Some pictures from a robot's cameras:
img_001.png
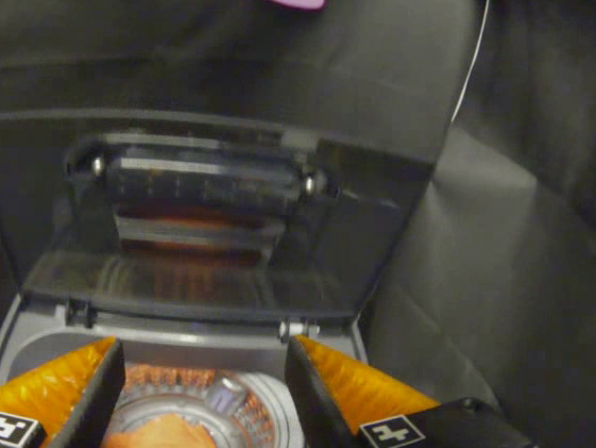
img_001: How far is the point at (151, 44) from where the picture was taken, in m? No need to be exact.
0.43m.
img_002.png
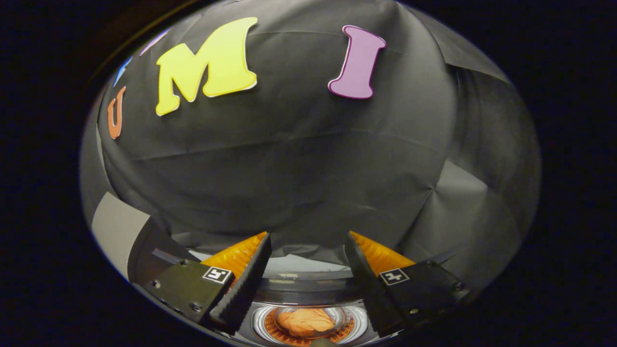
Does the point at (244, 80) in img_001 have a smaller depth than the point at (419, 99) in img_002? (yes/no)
No.
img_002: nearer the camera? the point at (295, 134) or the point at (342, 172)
The point at (295, 134).
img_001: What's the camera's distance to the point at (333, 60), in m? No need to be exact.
0.53m.
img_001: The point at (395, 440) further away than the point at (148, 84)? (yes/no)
No.
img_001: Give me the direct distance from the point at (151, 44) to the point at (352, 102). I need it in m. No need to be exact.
0.35m.
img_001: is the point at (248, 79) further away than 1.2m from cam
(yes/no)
No.
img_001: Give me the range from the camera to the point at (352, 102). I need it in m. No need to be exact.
0.57m.
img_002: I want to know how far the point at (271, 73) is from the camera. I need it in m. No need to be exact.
0.28m.
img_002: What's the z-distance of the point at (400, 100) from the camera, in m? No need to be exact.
0.34m.
